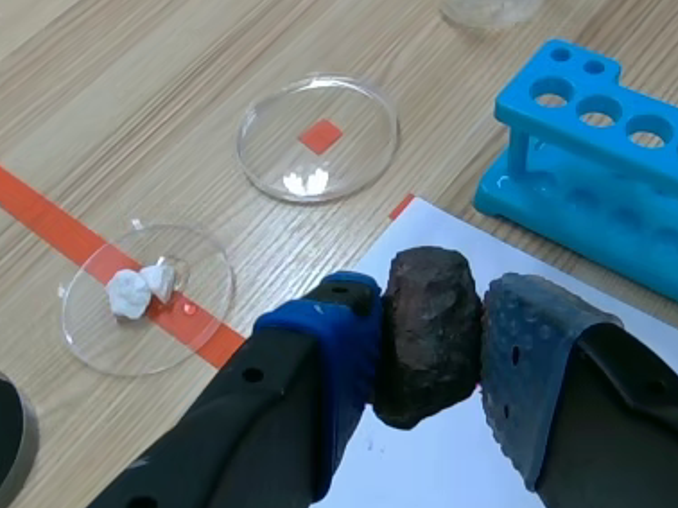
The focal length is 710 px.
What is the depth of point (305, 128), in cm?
41.0
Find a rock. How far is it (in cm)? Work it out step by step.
Position in the image: (431, 306)
Opposite edges: (382, 334), (479, 344)
Apparent size = √((479 − 382)² + (344 − 334)²) = 98 px
Physical size ≈ 1.7 cm
Depth = focal length × physical size / apparent size = 710 × 1.7 / 98 = 12.3 cm
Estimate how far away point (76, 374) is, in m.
0.345
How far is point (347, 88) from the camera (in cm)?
42.2
